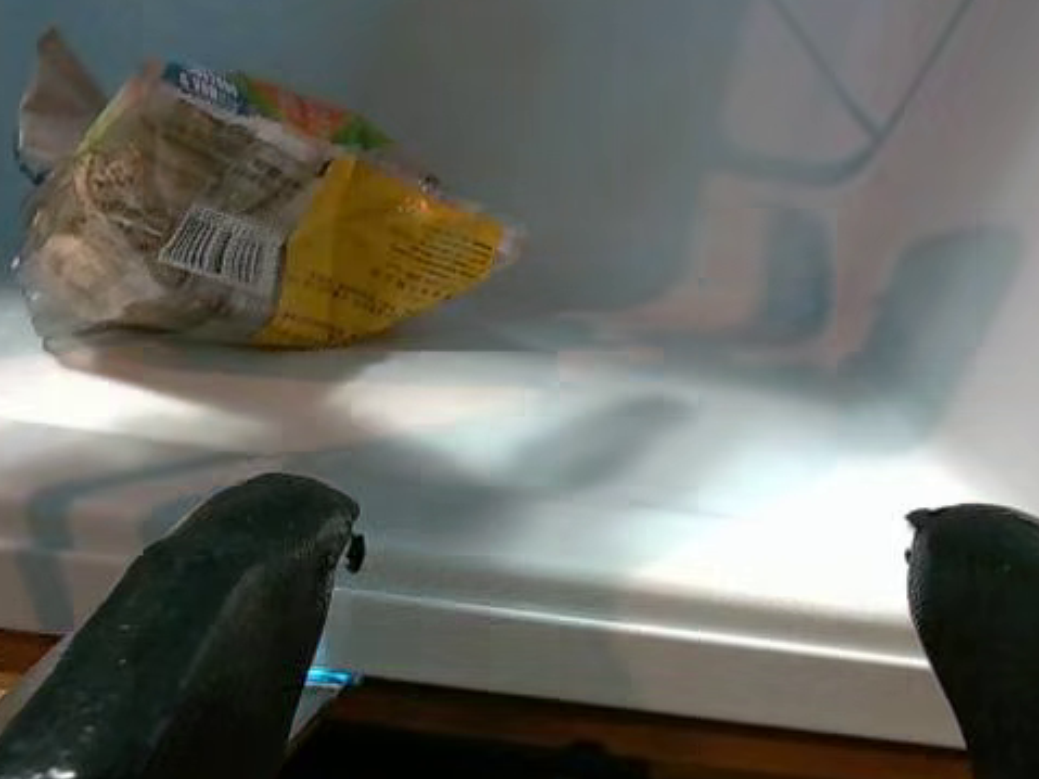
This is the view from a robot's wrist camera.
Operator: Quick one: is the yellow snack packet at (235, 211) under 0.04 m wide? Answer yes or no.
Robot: No
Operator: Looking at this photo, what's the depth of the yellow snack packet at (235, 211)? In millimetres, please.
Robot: 225 mm
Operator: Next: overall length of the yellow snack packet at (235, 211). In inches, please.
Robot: 4.2 in
